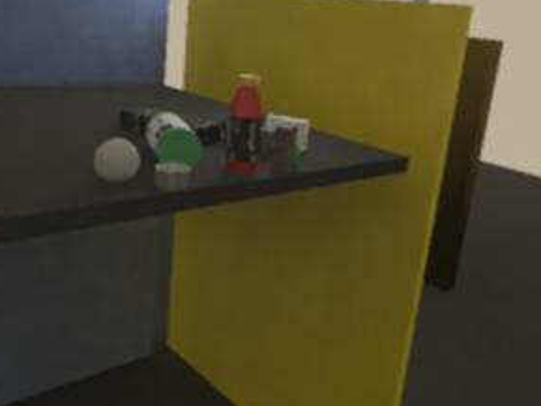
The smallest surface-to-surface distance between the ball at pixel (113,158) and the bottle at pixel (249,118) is 15.2 centimeters.
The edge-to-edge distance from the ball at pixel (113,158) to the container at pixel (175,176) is 2.1 centimeters.
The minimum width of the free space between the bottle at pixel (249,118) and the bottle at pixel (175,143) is 4.5 centimeters.
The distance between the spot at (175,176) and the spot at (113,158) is 8.1 centimeters.
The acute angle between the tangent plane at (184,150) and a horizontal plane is 90 deg.
